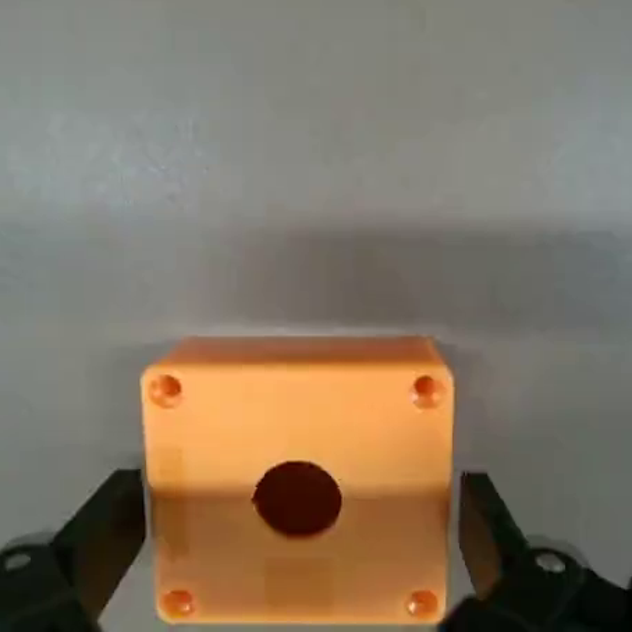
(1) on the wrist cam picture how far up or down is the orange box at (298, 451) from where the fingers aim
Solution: Go 1.7cm up.
